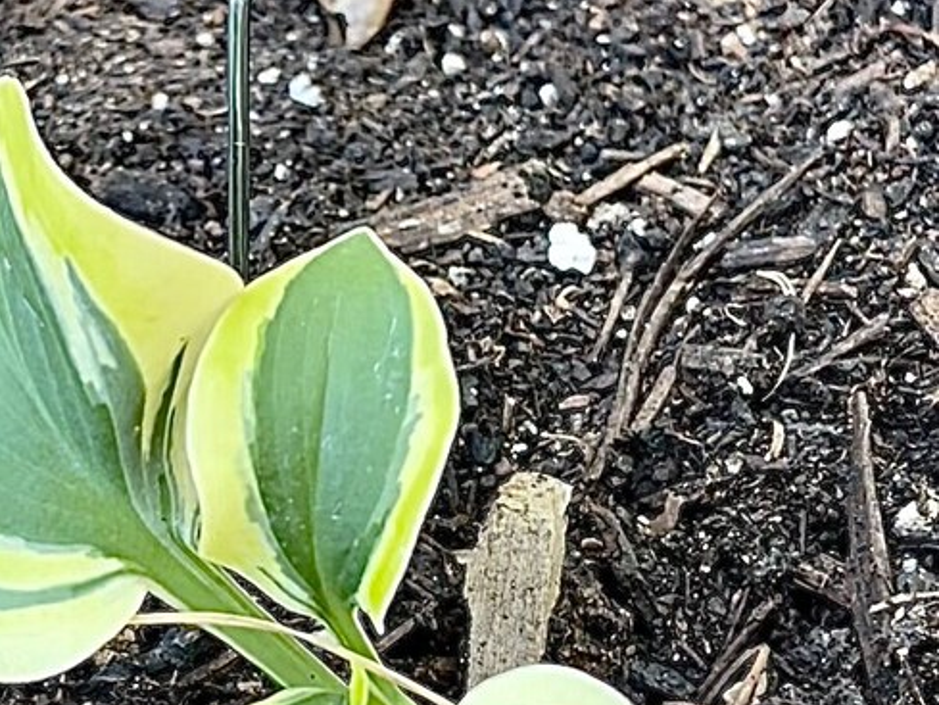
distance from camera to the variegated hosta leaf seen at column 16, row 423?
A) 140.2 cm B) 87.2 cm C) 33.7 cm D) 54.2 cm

C

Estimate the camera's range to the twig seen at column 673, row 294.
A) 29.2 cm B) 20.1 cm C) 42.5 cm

C

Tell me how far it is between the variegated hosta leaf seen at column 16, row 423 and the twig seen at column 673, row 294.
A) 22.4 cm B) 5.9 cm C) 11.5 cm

C

